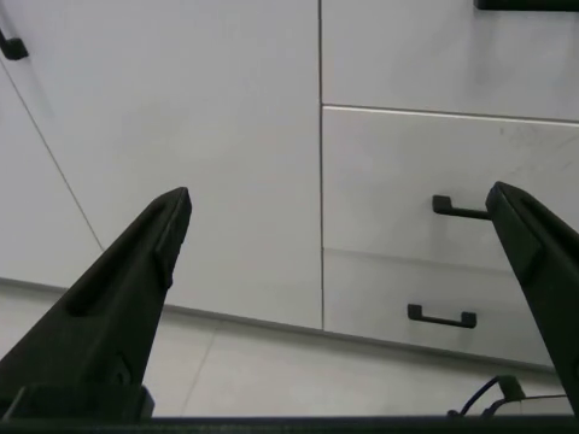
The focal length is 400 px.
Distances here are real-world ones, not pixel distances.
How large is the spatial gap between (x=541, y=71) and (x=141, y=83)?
1.330ft

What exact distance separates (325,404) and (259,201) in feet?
1.412

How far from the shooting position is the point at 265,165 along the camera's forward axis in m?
0.480

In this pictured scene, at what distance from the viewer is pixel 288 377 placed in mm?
760

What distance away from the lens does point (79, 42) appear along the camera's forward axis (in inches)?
17.08

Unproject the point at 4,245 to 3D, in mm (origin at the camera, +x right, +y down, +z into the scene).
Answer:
(-540, 54, 768)

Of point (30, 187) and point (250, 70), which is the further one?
point (30, 187)

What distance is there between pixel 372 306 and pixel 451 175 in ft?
0.892

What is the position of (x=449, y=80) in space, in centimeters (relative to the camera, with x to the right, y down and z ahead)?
(15.1, -13.0, 36.3)

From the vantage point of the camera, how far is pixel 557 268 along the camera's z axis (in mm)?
90

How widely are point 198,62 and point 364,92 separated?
0.572 feet

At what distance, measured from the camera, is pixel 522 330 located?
569 mm

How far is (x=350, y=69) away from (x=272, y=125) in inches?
4.26

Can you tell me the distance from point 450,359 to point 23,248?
84.4cm

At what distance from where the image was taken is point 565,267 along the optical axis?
0.285 ft

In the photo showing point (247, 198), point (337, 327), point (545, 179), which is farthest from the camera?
point (337, 327)

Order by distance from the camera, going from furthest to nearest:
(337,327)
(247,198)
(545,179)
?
(337,327)
(247,198)
(545,179)

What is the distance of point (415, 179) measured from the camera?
442mm

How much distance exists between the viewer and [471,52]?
34.3cm

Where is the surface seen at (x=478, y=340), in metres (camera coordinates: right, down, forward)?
(0.305, 0.200, 0.613)

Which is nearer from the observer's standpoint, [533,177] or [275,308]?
[533,177]

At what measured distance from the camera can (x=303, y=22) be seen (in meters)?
0.360
